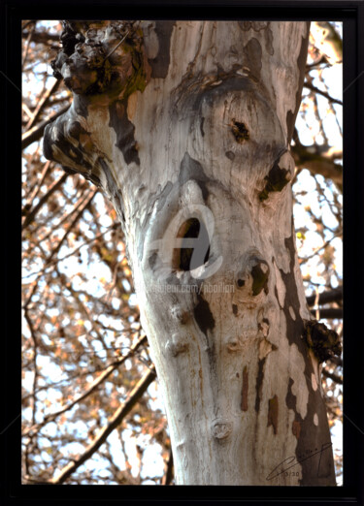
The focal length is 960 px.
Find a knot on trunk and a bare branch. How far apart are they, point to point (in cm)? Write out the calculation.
Knot on trunk: pixel (102, 58), depth ~ 249.9 cm
Bare branch: pixel (108, 427), depth ~ 340.6 cm
Offset in the image plane ~ 112.5 cm
Depth offset = 340.6 - 249.9 = 90.7 cm
Distance = sqrt(offset in the image plane**2 + depth offset**2) = sqrt(112.5**2 + 90.7**2) = 144.5 cm
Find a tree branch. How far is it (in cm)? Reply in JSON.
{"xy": [90, 388], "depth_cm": 354.3}
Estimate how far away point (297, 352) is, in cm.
243.5
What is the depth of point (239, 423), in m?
2.348
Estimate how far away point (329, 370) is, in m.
2.736
